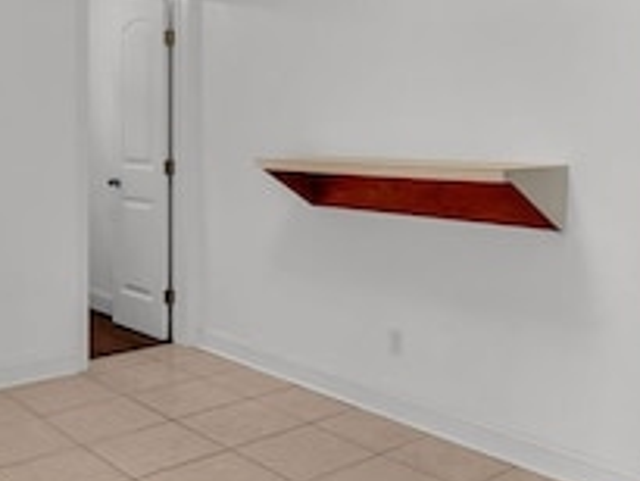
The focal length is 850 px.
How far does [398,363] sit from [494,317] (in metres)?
0.59

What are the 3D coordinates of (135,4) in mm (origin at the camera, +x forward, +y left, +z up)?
(5217, 1160, 1492)

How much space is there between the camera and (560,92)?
3148 mm

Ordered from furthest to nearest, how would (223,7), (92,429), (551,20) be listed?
(223,7) → (92,429) → (551,20)

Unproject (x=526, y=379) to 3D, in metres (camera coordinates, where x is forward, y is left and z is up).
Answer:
(3.39, -0.79, -0.52)

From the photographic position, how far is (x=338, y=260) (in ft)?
13.7

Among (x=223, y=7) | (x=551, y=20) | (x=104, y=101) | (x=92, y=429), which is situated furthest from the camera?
(x=104, y=101)

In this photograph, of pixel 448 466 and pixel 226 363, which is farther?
pixel 226 363

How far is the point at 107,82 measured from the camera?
5581mm

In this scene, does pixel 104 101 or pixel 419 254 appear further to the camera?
pixel 104 101

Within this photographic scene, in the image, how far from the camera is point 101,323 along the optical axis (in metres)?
5.70

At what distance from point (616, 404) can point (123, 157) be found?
348 cm

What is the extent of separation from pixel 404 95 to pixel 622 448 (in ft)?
5.44

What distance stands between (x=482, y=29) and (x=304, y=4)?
1148mm

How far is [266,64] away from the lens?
4.46m

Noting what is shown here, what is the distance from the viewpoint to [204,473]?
3339mm

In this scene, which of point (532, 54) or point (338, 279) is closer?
point (532, 54)

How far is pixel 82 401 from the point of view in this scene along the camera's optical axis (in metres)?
4.14

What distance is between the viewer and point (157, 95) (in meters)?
5.07

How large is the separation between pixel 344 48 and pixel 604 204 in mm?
1526

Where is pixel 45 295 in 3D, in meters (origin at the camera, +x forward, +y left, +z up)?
(4.44, 1.41, -0.26)

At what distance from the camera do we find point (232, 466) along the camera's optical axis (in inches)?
134

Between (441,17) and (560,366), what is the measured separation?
1.48m
